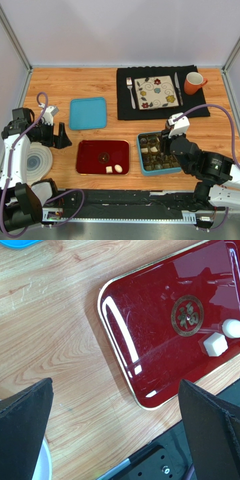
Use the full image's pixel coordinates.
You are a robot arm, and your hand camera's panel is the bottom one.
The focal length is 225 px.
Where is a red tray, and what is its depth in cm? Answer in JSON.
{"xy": [141, 309], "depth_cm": 27.3}
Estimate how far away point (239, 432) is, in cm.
7.6
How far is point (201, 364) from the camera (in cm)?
32.6
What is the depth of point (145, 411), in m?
0.307
